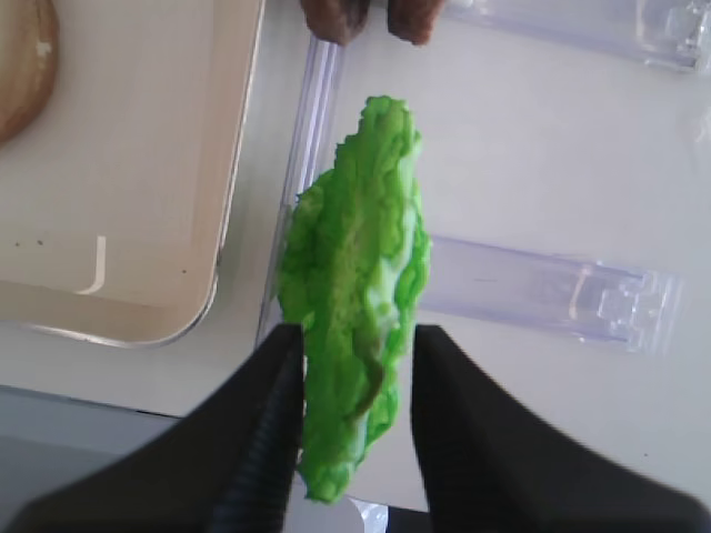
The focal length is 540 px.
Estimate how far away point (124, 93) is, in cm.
22.7
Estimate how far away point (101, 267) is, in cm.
23.5
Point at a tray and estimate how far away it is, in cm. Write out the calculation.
Position in the image: (167, 223)
Opposite edges: (7, 143), (233, 180)
Size in the image = sqrt((233 - 7)**2 + (180 - 143)**2) = 229 px
Physical size ~ 9.8 cm
Depth = focal length * physical size / size in the image = 540 * 9.8 / 229 = 23.1 cm
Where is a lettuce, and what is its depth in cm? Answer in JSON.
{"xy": [359, 289], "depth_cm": 12.1}
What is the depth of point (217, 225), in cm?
21.8
